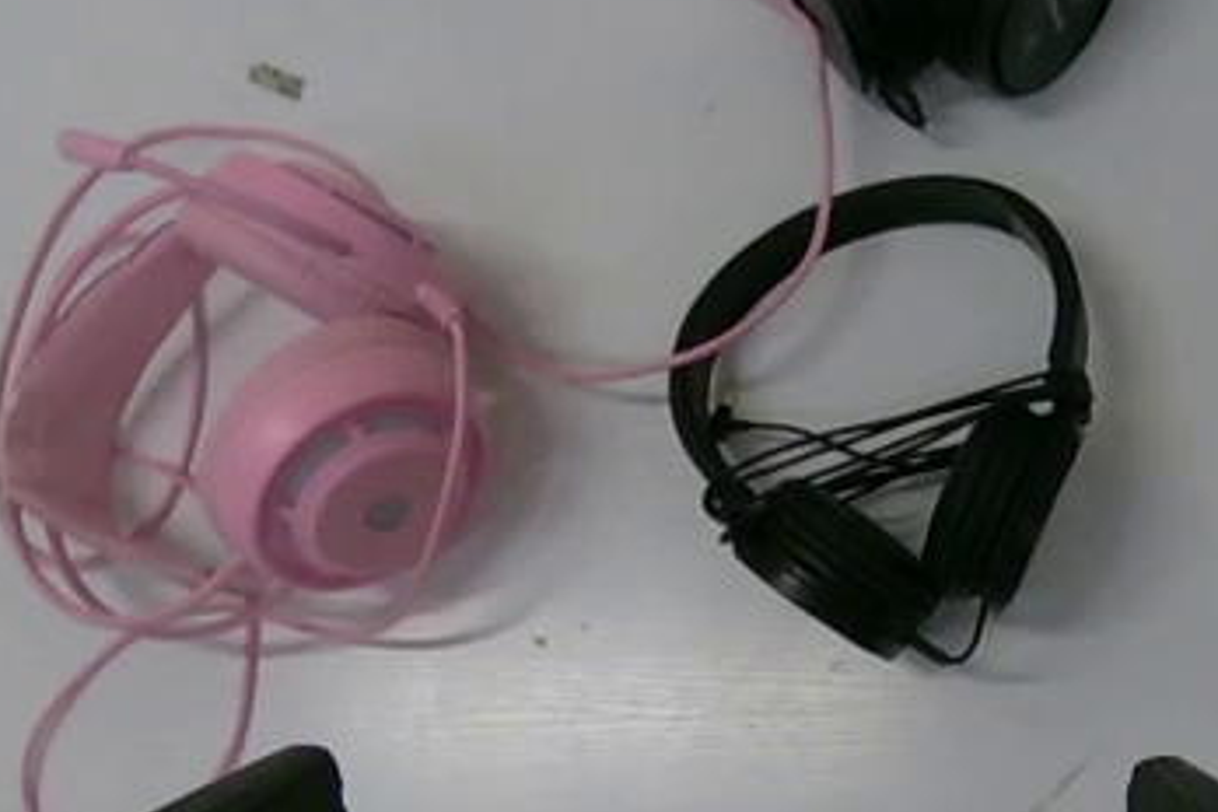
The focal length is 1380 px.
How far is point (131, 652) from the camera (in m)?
0.58
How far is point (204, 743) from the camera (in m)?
0.56
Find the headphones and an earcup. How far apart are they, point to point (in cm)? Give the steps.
Headphones: pixel (1002, 5), depth ≈ 45.2 cm
Earcup: pixel (323, 456), depth ≈ 46.0 cm
Difference in the image plane ≈ 27.1 cm
Depth difference = 46.0 - 45.2 = 0.8 cm
Distance = √(difference in the image plane² + depth difference²) = √(27.1² + 0.8²) = 27.1 cm
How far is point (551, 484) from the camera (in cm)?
53.5
